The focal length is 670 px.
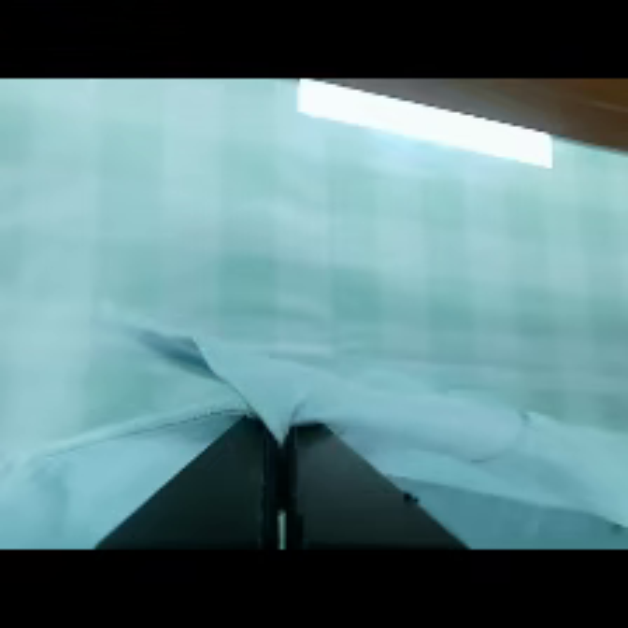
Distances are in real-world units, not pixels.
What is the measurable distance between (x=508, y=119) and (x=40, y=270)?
387mm

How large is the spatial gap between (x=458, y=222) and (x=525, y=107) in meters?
0.134

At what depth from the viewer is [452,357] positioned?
1.592 ft

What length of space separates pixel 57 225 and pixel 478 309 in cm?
30.0

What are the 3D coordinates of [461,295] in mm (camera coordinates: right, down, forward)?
(125, -22, 500)

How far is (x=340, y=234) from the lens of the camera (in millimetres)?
471

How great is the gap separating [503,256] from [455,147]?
9.3 centimetres

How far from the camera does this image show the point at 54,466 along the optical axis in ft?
1.202

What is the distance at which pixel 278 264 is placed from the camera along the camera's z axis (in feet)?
1.473

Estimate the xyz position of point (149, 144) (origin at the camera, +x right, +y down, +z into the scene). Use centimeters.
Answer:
(-9.1, -11.6, 43.1)

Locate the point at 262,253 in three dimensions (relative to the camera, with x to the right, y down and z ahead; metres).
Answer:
(-0.020, -0.047, 0.445)

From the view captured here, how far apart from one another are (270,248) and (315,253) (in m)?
0.033

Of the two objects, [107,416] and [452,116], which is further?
[452,116]

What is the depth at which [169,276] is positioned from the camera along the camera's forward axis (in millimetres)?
418

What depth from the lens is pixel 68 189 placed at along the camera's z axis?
405 mm

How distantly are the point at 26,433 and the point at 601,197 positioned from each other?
48.6 centimetres

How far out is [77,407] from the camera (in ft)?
1.250

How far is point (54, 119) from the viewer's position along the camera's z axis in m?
0.412

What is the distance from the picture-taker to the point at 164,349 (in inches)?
16.02
